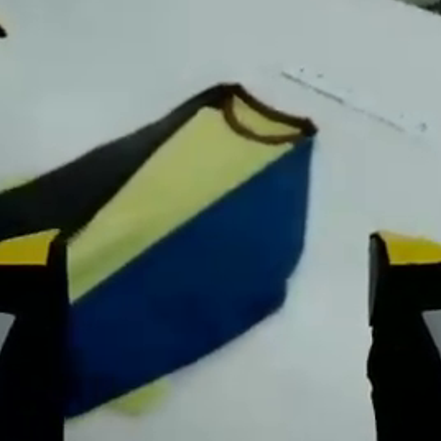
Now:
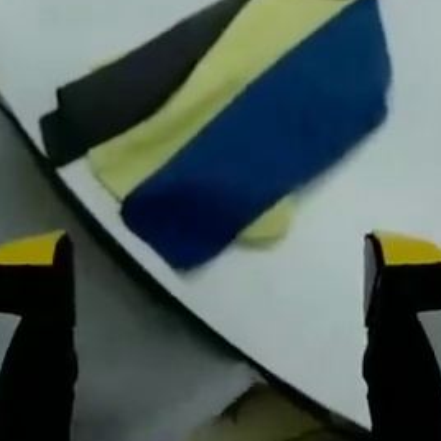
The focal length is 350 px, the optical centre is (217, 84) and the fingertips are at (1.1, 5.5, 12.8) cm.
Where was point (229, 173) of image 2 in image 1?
[117, 340]
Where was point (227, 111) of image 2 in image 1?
[126, 270]
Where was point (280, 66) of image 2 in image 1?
[191, 225]
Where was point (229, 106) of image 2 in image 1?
[129, 264]
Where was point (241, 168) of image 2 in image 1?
[130, 336]
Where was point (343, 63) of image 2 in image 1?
[256, 230]
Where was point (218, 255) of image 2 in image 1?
[97, 413]
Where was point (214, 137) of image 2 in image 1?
[108, 297]
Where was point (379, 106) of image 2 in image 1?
[278, 293]
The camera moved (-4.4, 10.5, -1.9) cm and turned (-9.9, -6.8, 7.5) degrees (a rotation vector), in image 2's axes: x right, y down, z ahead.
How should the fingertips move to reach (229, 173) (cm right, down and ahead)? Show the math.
Same point in image 1: (117, 340)
Lens distortion: too large to triangulate
Depth by eye ~ 26.8 cm
Right of the camera ~ 0.9 cm
Down from the camera ~ 7.0 cm
Offset = (right, down, depth) - fingertips = (0.9, 7.0, 26.8) - (1.1, 5.5, 12.8) = (-0.2, 1.5, 14.0) cm
Is that point where the fingertips would close? no
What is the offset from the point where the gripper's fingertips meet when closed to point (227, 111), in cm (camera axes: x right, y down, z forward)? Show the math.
Same point in image 1: (126, 270)
Lens distortion: too large to triangulate
Depth by eye ~ 32.4 cm
Right of the camera = (x - centre x) * depth / focal length = (227 - 217) * 32.4 / 350 = 0.9 cm
Down from the camera = (y - centre y) * depth / focal length = (111 - 84) * 32.4 / 350 = 2.5 cm
Offset = (right, down, depth) - fingertips = (0.9, 2.5, 32.4) - (1.1, 5.5, 12.8) = (-0.2, -3.0, 19.6) cm
Is that point where the fingertips would close? no
